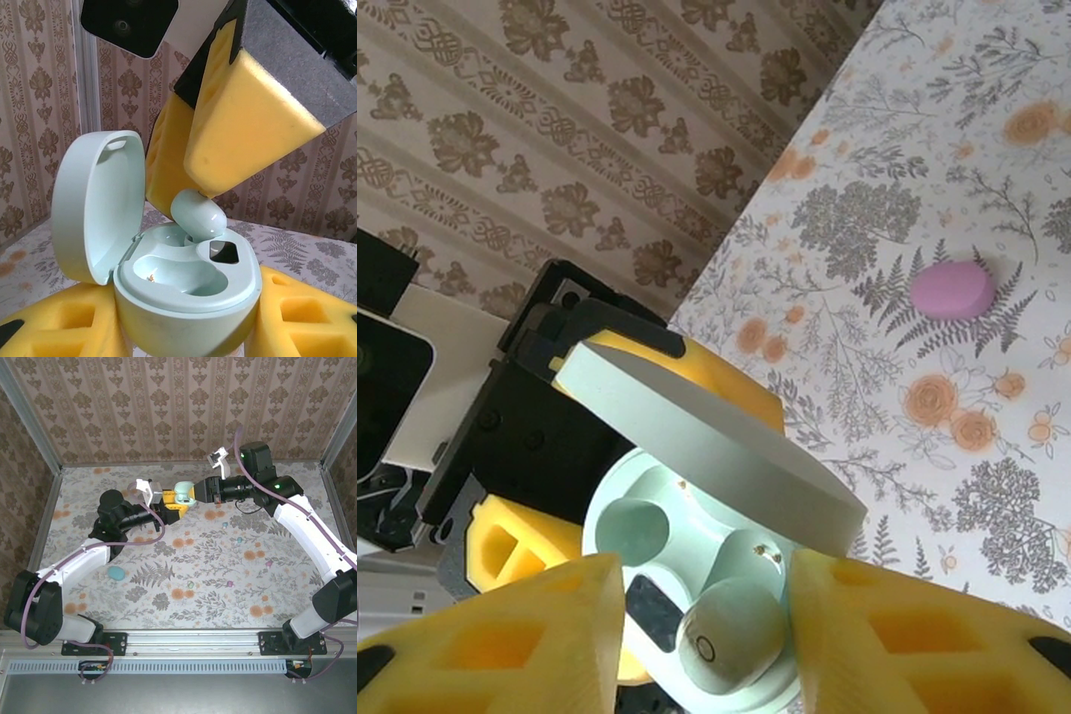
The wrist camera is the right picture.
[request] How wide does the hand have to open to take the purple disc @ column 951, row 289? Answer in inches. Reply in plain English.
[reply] I'd put it at 2.4 in.
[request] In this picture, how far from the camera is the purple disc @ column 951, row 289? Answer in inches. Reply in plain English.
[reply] I'd estimate 16.9 in.
